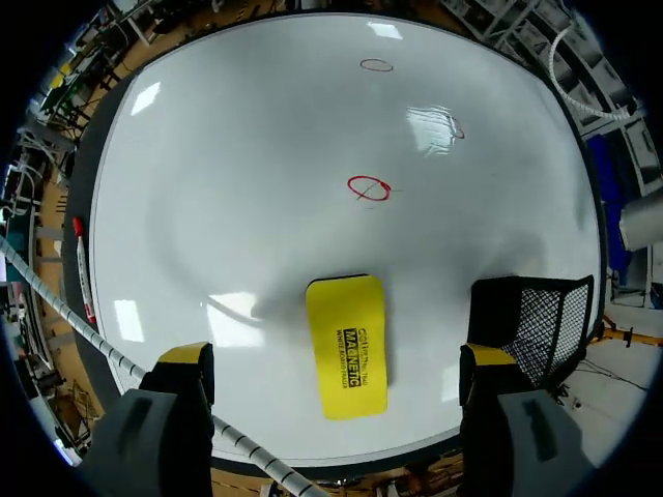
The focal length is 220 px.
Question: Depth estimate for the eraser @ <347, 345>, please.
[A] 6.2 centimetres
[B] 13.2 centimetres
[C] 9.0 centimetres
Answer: B

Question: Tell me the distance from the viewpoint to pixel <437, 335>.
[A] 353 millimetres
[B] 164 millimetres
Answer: B

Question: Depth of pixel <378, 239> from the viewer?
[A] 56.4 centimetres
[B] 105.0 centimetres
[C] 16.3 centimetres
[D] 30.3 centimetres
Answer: C

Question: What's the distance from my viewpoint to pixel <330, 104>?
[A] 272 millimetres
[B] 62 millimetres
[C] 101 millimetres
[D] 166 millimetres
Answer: D

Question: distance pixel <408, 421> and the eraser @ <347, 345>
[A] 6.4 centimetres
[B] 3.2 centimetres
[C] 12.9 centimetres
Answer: C

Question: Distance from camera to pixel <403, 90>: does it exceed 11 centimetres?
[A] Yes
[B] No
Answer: A

